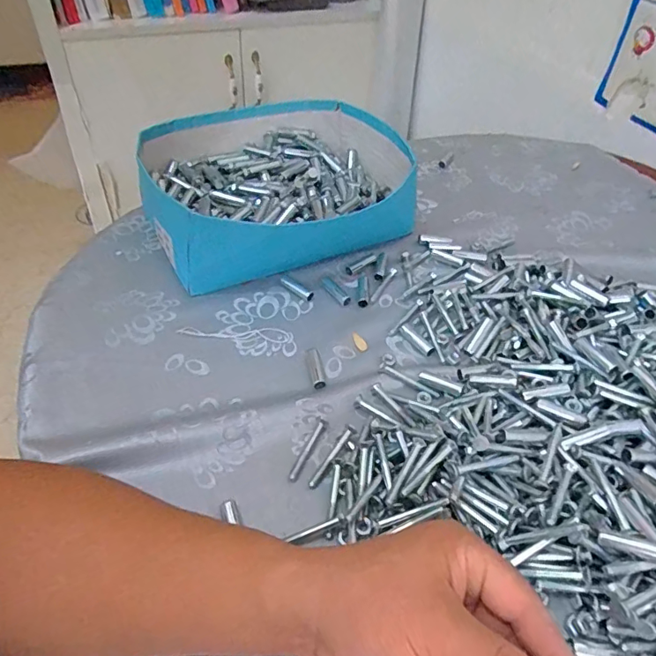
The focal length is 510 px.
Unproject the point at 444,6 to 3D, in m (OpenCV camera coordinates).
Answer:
(0.273, -0.750, 1.155)

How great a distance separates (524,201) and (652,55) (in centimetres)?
31.6

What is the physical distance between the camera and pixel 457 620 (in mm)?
231

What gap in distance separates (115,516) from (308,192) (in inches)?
15.28

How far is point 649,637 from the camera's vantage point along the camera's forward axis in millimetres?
303

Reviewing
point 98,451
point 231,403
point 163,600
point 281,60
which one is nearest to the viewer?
point 163,600

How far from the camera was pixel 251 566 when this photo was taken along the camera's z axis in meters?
0.263

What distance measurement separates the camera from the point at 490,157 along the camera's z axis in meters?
0.766

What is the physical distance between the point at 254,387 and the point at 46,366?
0.605ft

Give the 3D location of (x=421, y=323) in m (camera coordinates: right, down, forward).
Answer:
(0.092, -0.005, 0.502)

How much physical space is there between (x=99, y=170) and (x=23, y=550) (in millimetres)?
1127

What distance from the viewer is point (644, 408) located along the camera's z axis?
413mm

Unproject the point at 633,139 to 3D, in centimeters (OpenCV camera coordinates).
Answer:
(48.8, -30.1, 79.6)

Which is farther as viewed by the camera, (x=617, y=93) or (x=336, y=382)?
(x=617, y=93)

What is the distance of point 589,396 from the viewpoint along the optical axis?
0.427m

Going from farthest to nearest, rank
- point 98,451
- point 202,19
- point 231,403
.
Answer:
point 202,19
point 231,403
point 98,451

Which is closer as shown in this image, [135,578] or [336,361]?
[135,578]

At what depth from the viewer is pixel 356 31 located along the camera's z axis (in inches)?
47.48

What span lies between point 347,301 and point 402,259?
0.093 meters

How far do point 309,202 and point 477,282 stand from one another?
0.201m

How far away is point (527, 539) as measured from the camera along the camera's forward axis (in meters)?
0.339

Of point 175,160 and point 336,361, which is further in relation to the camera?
point 175,160

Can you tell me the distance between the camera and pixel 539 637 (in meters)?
0.242
